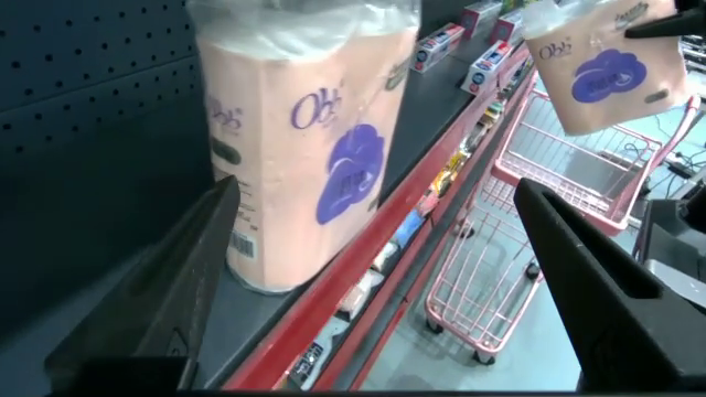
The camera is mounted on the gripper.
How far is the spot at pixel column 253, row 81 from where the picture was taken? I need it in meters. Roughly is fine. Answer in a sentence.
From the lens, the spot at pixel column 253, row 81 is about 0.17 meters away.
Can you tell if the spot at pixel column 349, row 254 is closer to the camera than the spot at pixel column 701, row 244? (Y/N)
Y
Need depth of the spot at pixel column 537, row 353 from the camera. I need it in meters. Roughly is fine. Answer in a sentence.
The photo places the spot at pixel column 537, row 353 at a depth of 1.36 meters.
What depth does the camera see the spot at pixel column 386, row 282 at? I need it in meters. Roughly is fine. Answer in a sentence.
The spot at pixel column 386, row 282 has a depth from the camera of 0.85 meters.
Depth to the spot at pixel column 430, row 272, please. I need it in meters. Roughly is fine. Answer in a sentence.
The distance from the camera to the spot at pixel column 430, row 272 comes out to 1.52 meters.
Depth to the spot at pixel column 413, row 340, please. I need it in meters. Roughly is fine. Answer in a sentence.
The spot at pixel column 413, row 340 lies at roughly 1.30 meters from the camera.
